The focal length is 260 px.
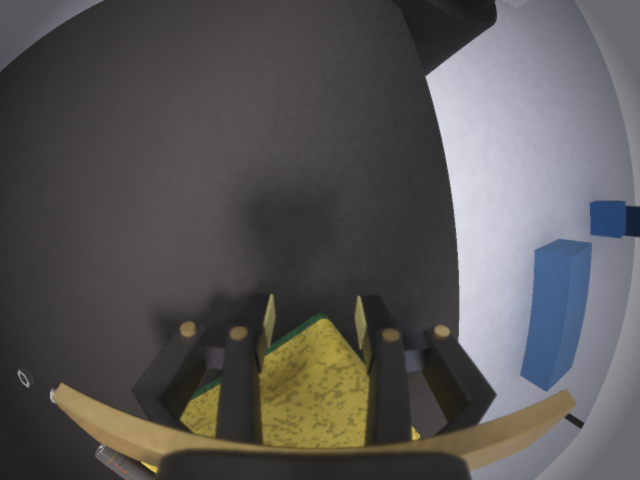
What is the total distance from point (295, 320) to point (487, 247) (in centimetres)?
106.8

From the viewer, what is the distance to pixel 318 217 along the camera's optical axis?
0.349ft

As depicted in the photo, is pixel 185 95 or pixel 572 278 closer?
pixel 185 95

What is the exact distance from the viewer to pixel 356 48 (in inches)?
4.01

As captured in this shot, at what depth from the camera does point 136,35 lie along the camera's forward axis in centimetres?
8.0

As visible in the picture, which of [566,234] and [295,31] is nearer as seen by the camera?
[295,31]

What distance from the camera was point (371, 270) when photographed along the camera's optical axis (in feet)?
0.371

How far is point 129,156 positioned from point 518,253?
133.9 cm

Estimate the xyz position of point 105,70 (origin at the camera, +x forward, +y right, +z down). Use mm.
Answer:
(79, -109, -86)

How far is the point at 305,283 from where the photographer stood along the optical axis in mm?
108

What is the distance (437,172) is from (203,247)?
0.368 feet

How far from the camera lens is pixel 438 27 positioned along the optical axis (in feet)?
0.344

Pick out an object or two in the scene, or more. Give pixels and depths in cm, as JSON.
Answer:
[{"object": "battery", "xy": [128, 460], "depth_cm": 8.6}, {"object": "sponge", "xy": [301, 392], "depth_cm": 7.4}]

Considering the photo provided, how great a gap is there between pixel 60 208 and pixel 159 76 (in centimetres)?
8.1

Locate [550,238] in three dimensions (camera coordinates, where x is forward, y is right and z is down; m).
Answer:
(1.017, 1.252, -0.008)

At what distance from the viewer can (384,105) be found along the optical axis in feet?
0.352

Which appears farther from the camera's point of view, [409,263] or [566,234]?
[566,234]

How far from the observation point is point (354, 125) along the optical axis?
0.106m
